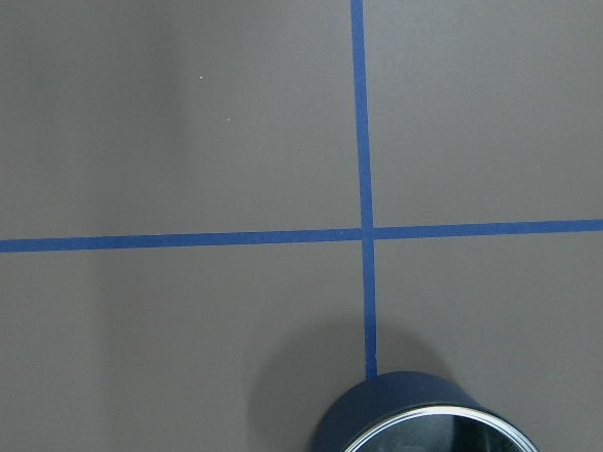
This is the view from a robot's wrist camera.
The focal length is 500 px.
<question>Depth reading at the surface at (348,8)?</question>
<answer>~41.4 cm</answer>
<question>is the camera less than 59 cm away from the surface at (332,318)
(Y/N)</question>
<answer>Y</answer>
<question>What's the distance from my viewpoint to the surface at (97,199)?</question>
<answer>~41.6 cm</answer>
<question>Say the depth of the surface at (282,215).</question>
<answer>~41.8 cm</answer>
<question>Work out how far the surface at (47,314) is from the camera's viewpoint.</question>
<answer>~41.8 cm</answer>
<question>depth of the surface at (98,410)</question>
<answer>~41.9 cm</answer>
